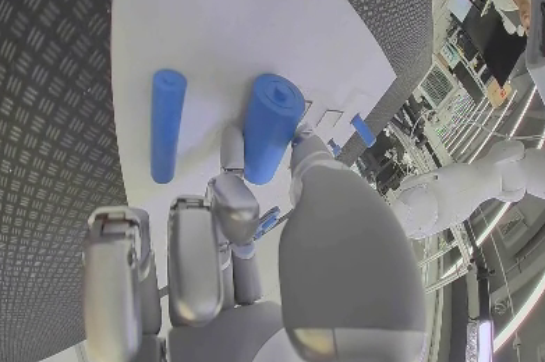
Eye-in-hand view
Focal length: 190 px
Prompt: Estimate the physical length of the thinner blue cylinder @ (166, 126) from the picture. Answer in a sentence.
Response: I'd put the thinner blue cylinder @ (166, 126) at 2.0 in.

